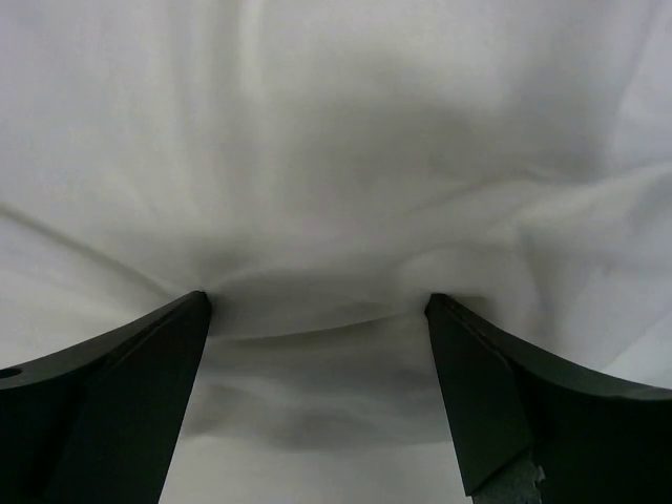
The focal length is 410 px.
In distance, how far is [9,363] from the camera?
16.4 centimetres

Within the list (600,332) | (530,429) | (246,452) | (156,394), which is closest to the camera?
(530,429)

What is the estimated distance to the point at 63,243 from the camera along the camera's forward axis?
14.5 cm

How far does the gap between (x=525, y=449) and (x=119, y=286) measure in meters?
0.14

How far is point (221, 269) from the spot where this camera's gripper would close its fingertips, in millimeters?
37

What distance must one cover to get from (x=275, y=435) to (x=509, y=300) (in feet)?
0.36

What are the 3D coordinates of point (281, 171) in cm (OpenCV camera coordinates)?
(-1.8, -2.8, 13.4)

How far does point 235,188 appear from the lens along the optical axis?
13.7cm

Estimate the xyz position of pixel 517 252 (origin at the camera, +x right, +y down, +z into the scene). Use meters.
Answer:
(0.063, -0.002, 0.142)

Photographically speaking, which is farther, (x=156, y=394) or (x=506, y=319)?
(x=506, y=319)

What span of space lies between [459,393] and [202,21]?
5.18 inches

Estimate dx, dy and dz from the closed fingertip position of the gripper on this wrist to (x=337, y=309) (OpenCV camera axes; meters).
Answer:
(0.007, 0.002, 0.002)

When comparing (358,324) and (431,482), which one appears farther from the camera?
(431,482)

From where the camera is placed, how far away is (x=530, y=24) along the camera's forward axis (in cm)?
11.7

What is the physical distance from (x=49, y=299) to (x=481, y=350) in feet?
0.50

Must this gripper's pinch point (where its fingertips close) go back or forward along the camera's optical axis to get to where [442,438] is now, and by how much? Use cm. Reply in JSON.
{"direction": "forward", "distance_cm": 2.2}

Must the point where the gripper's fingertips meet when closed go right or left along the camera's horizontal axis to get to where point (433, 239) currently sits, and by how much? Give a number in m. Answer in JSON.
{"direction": "right", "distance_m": 0.039}

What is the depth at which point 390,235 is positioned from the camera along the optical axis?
0.463ft

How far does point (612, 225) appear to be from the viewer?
0.14 metres

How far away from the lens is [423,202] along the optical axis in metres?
0.14

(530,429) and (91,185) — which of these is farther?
(91,185)

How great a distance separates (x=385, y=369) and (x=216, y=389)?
0.07 meters

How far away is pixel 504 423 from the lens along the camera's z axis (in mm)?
87

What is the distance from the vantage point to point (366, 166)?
0.436ft

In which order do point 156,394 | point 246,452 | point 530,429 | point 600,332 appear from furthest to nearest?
point 246,452
point 600,332
point 156,394
point 530,429

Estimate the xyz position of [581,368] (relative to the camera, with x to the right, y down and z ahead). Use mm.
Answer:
(50, 23, 84)

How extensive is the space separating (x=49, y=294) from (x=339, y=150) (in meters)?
0.12
